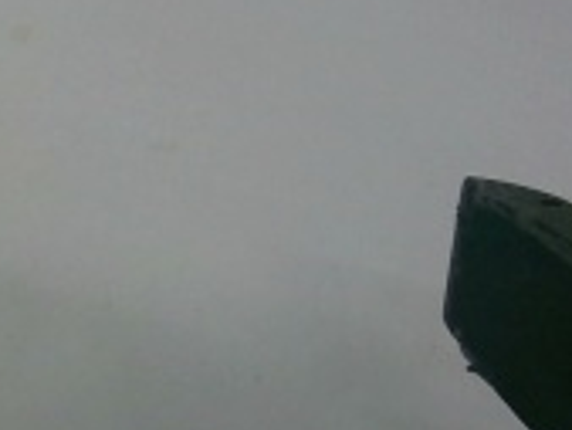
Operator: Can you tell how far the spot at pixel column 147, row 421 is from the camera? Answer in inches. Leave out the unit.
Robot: 5.4
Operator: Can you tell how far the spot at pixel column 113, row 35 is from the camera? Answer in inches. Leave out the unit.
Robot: 8.0
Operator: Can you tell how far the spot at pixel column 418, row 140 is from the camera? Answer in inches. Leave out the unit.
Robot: 7.6
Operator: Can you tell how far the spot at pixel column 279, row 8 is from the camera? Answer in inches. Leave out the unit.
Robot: 8.6
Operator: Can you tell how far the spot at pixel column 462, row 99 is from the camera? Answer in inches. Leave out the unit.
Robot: 8.0
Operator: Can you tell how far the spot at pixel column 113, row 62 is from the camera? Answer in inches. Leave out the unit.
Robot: 7.7
